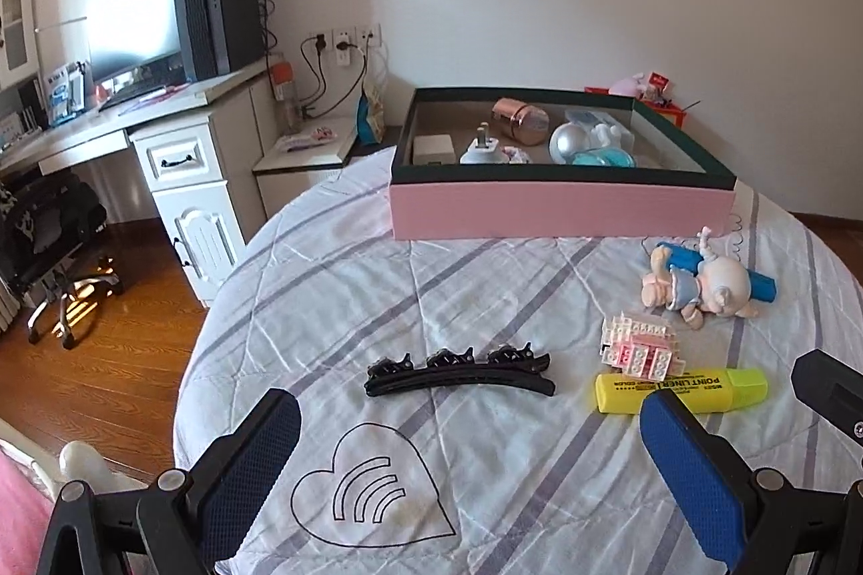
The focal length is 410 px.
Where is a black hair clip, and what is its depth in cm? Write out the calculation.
Pixel: (460, 371)
Edges: (367, 371), (547, 369)
Size in pixels = sqrt((547 - 367)**2 + (371 - 369)**2) = 180 px
Actual size ~ 9.1 cm
Distance = focal length * actual size / size in pixels = 410 * 9.1 / 180 = 20.7 cm
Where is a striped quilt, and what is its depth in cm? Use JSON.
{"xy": [476, 568], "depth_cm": 12.8}
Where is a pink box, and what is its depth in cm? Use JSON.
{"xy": [562, 211], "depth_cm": 29.7}
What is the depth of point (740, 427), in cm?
17.1
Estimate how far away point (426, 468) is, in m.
0.163
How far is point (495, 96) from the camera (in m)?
0.461
